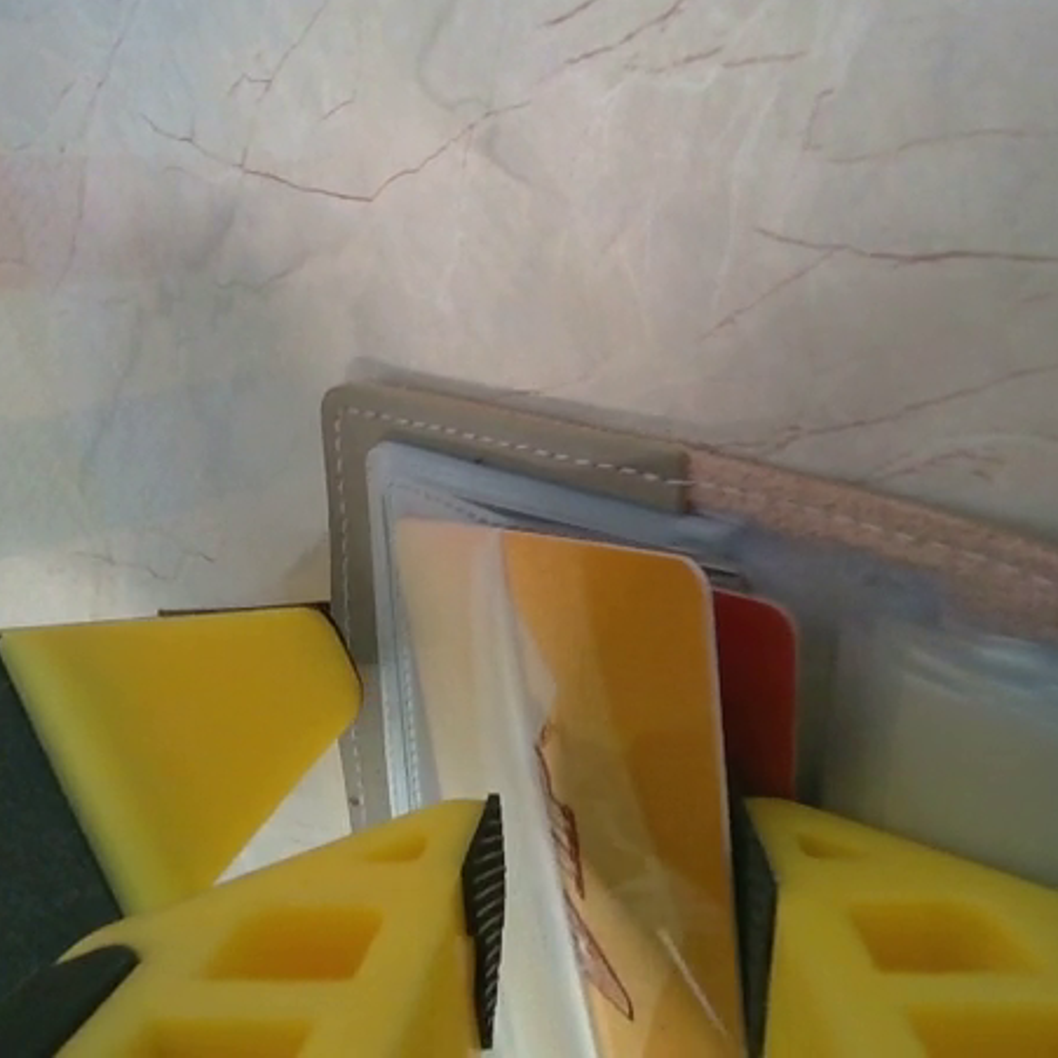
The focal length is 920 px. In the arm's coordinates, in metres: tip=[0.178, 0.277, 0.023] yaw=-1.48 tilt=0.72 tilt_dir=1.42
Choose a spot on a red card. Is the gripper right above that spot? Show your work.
Red card: at (763, 683)
Spot straight below the gripper: (620, 838)
Error right in the picture: about 0.011 m
Error up in the picture: about 0.017 m
Picture right, in the arm's axes = (cos(yaw), sin(yaw)) = (cos(-1.48), sin(-1.48)) = (0.091, -0.996)
Picture up, in the arm's axes = (-sin(yaw), cos(yaw)) = (0.996, 0.091)
Move = error right * picture right + error up * picture up = 0.011 * (0.091, -0.996) + 0.017 * (0.996, 0.091) = (0.018, -0.009) m
Target = tip + move = (0.178, 0.277) + (0.018, -0.009) = (0.196, 0.268) m
Distance to move = sqrt(0.018^2 + (-0.009)^2) = 0.02012 m
Lined up (within 0.02 m)? 0.02012 >= 0.02, so no
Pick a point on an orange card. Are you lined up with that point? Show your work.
Orange card: at (608, 683)
Spot straight below the gripper: (620, 838)
Error right in the picture: about -0.002 m
Error up in the picture: about 0.016 m
Picture right, in the arm's axes = (cos(yaw), sin(yaw)) = (cos(-1.48), sin(-1.48)) = (0.091, -0.996)
Picture up, in the arm's axes = (-sin(yaw), cos(yaw)) = (0.996, 0.091)
Move = error right * picture right + error up * picture up = -0.002 * (0.091, -0.996) + 0.016 * (0.996, 0.091) = (0.016, 0.003) m
Target = tip + move = (0.178, 0.277) + (0.016, 0.003) = (0.194, 0.280) m
Distance to move = sqrt(0.016^2 + 0.003^2) = 0.016 m
Lined up (within 0.02 m)? 0.016 < 0.02, so yes
